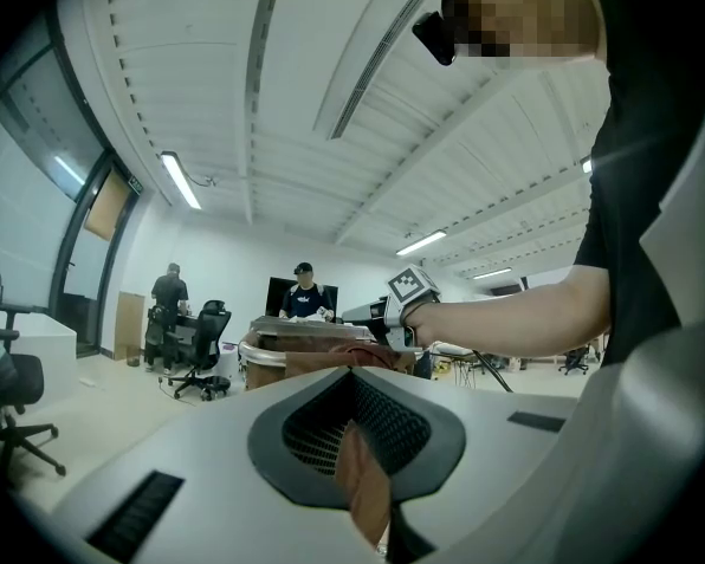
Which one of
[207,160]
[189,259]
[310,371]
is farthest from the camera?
[189,259]

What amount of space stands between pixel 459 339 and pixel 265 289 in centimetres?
340.2

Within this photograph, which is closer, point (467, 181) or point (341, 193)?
point (467, 181)

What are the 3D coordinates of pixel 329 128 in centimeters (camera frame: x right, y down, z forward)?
(-20.4, -134.0, 125.3)

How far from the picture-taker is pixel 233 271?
9.488ft

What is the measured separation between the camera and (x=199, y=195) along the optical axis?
2.370 metres

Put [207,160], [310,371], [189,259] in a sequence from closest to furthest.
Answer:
[310,371]
[207,160]
[189,259]

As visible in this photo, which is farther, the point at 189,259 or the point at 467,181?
the point at 189,259

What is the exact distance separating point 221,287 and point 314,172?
97.36 inches

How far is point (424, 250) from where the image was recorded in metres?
4.212

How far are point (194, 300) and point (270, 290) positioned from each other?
4.617 ft

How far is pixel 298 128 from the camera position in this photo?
1.483 meters

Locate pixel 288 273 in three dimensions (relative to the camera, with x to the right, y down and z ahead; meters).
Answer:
(-1.269, -0.161, 3.392)

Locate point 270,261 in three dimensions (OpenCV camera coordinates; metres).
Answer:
(-1.588, -0.385, 3.255)

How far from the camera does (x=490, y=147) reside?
4.575 ft

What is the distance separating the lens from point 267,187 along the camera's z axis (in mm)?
2421

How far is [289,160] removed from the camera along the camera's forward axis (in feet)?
6.317

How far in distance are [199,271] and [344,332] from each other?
3.307 metres

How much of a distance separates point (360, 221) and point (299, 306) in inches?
75.02

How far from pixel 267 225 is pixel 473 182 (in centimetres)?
366.0

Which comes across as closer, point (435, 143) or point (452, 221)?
point (435, 143)

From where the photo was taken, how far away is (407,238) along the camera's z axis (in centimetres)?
382.7

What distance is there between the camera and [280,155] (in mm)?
1843
